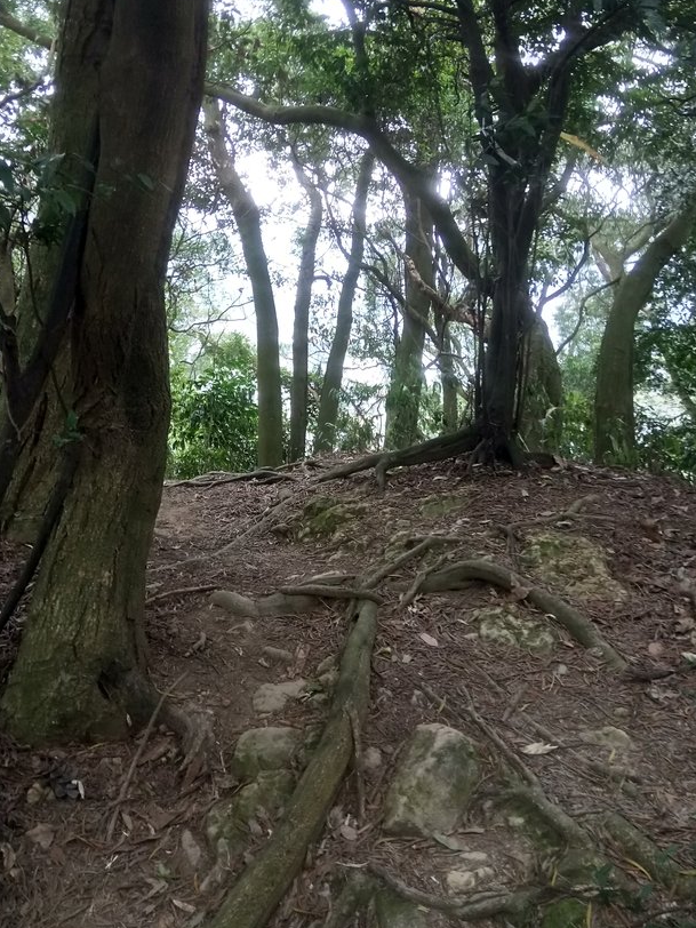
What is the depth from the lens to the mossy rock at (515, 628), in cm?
452.7
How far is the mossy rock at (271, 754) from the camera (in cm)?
361.3
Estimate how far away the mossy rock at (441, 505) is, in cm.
610.5
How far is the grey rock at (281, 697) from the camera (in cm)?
401.2
